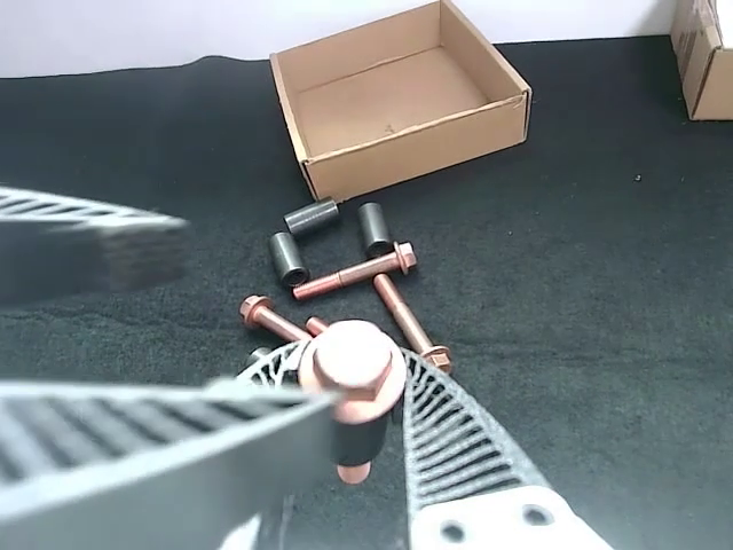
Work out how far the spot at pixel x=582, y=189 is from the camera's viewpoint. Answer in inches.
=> 13.1in
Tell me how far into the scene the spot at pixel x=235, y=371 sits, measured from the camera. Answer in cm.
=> 31.0cm
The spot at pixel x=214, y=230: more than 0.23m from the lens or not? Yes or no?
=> yes
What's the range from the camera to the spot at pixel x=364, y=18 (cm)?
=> 45.1cm
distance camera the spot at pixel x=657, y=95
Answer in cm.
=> 36.9cm
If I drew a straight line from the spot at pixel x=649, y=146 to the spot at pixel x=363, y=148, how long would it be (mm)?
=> 187mm
